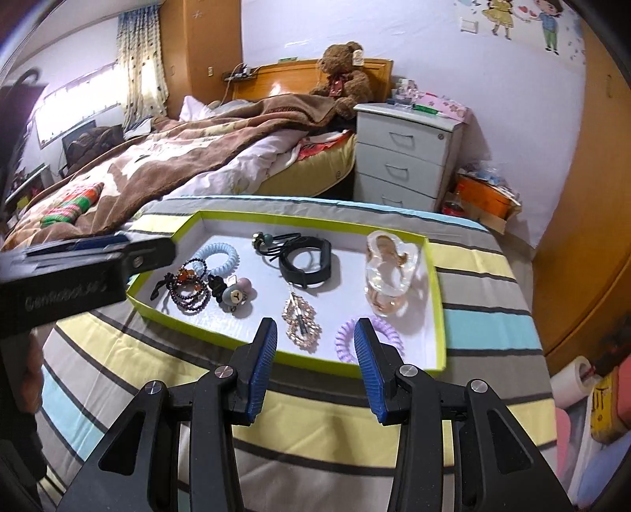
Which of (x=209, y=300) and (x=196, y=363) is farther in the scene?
(x=209, y=300)

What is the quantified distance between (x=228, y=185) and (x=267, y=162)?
0.583ft

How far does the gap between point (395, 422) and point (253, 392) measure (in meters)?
0.049

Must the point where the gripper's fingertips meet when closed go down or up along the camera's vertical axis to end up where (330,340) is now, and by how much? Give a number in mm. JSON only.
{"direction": "down", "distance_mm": 25}

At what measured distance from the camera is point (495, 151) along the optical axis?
870mm

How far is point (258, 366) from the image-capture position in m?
0.083

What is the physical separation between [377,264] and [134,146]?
5.213 feet

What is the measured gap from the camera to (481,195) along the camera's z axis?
0.873 meters

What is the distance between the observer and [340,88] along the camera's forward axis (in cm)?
91.2

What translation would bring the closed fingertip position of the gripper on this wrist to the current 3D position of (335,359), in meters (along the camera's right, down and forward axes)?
(0.016, 0.036, 0.048)

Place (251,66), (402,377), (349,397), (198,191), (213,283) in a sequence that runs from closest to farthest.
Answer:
(402,377) → (349,397) → (213,283) → (198,191) → (251,66)

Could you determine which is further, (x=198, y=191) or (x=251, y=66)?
(x=251, y=66)

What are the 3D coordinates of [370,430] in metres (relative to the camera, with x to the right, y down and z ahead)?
(0.039, 0.114, 0.136)

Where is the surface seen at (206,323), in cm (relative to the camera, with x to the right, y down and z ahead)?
(-9.6, 5.2, 19.9)

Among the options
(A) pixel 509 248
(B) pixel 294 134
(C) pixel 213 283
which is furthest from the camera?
(A) pixel 509 248

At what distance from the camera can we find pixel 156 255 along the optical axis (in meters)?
0.119

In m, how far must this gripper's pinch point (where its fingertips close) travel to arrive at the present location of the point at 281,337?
0.072

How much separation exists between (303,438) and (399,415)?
0.104 meters

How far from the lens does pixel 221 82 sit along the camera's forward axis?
1555 millimetres

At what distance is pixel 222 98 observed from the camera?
1.661 meters

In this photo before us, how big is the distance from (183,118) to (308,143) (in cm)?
139.4

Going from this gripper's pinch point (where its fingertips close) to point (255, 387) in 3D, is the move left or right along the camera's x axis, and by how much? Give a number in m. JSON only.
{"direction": "left", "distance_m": 0.021}

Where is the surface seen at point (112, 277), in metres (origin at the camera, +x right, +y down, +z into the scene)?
(-0.080, 0.005, 0.072)

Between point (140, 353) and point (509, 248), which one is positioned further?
point (509, 248)

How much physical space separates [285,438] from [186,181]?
0.643 m

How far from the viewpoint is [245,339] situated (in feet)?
0.620

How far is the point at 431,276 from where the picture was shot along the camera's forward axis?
0.202 metres
